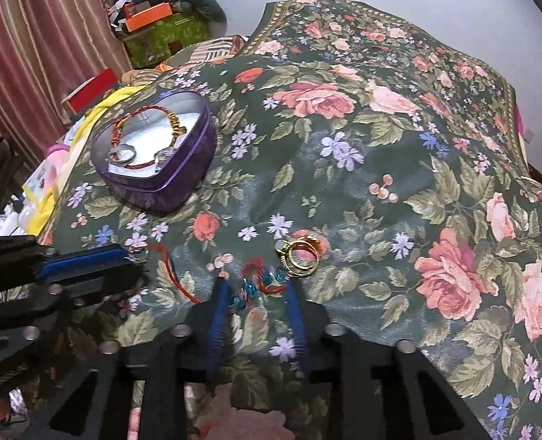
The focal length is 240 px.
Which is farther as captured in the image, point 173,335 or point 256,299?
point 256,299

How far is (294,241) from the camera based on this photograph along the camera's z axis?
13.3 centimetres

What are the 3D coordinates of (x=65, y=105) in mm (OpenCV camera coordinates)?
(-916, -538, 683)

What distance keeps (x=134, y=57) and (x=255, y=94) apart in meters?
1.666

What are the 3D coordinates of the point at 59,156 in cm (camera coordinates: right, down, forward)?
(-52.7, -16.7, 41.1)

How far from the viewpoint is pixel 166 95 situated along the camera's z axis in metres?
0.223

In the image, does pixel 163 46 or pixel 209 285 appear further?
pixel 163 46

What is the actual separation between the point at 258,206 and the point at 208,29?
1770 millimetres

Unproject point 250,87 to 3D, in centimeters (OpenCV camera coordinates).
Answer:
(-1.6, -11.4, 18.4)

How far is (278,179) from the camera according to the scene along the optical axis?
0.484ft

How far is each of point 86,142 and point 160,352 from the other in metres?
0.300

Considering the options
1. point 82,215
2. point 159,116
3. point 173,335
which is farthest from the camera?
point 159,116

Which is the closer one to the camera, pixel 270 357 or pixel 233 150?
pixel 270 357

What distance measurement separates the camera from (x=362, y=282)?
0.388 ft

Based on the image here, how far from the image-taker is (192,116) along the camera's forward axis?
157 mm

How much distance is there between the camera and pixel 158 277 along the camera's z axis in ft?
0.393

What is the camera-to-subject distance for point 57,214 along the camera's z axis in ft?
0.493

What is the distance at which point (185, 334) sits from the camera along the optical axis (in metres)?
0.071

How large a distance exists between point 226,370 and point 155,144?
0.153 meters

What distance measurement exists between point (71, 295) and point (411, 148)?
205mm

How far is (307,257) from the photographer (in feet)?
0.418

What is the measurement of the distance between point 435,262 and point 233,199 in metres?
0.132

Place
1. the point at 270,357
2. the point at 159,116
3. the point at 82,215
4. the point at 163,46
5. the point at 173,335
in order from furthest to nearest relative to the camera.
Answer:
the point at 163,46 → the point at 159,116 → the point at 82,215 → the point at 270,357 → the point at 173,335
